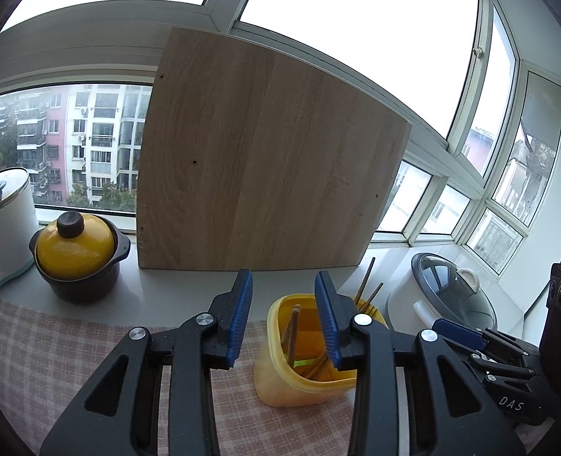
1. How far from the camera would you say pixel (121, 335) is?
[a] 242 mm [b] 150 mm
[a] 242 mm
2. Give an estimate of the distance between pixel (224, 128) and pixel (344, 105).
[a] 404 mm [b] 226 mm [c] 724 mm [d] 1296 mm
[b] 226 mm
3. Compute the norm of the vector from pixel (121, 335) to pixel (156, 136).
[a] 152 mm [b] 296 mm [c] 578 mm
[b] 296 mm
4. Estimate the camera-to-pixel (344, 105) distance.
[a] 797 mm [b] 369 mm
[b] 369 mm
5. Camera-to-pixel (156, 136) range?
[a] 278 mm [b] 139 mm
[a] 278 mm
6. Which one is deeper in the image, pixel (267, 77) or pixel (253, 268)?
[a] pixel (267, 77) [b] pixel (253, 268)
[b] pixel (253, 268)
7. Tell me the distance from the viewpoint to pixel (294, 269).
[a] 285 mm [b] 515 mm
[b] 515 mm
